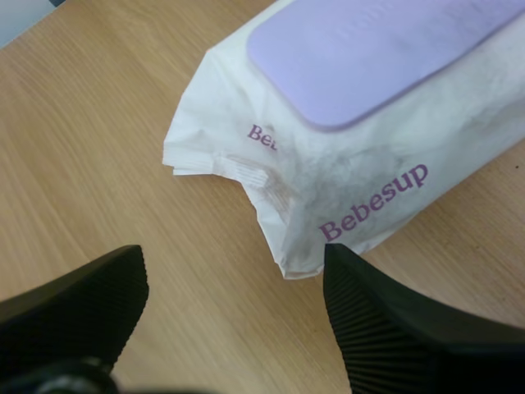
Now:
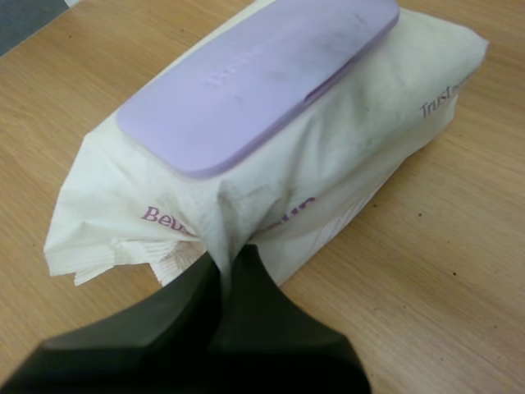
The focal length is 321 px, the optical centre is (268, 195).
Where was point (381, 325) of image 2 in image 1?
[449, 258]
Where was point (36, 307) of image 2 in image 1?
[148, 183]
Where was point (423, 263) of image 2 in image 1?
[507, 213]
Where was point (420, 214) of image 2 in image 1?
[517, 166]
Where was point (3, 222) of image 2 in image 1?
[125, 110]
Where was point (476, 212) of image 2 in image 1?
out of view
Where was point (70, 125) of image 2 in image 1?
[184, 30]
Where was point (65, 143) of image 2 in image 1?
[178, 47]
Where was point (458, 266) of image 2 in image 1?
out of view
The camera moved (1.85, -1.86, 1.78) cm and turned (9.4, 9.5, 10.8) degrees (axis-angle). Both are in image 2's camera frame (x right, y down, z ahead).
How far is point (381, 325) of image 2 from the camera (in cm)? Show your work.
In image 1: (449, 258)
Lens distortion: small
Corrected for the turn = (449, 258) rotated by (-9.4, -9.5, -10.8) degrees = (402, 278)
Disparity in y = 278 - 325 = -47 px
Pixels from centre = 278 - 195 = 83 px
Depth = (focal length * move down - pixels from centre * move ahead) / disparity = (321 * (-1.86) - 83 * 1.78) / (-47) = (-597.06 - 147.74) / (-47) = -744.8 / (-47) = 15.8 cm
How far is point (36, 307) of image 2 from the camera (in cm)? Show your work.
In image 1: (148, 183)
Lens distortion: small
Corrected for the turn = (148, 183) rotated by (-9.4, -9.5, -10.8) degrees = (86, 267)
Disparity in x = 86 - 36 = 50 px
Pixels from centre = 86 - 268 = -182 px
Depth = (focal length * move right - pixels from centre * move ahead) / disparity = (321 * 1.85 - (-182) * 1.78) / 50 = (593.85 - (-323.96)) / 50 = 917.81 / 50 = 18.4 cm
